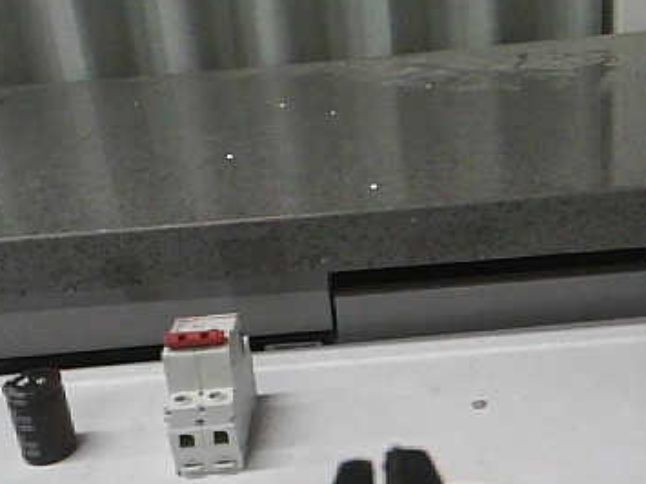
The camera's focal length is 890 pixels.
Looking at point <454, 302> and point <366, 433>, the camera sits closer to point <366, 433>.
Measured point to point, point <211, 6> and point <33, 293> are 22.3 inches apart.
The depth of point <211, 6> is 41.6 inches.
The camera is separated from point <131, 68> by 43.2 inches.
